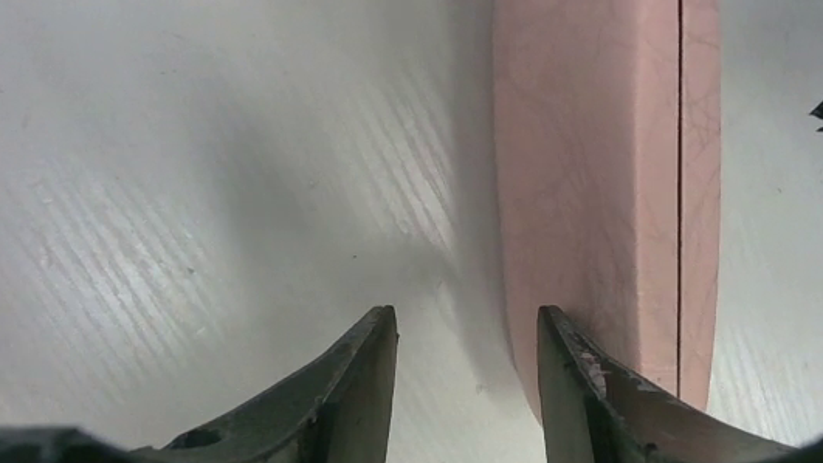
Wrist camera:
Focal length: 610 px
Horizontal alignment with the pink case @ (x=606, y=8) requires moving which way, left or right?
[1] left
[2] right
2
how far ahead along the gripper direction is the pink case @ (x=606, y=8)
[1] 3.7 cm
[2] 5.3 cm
1
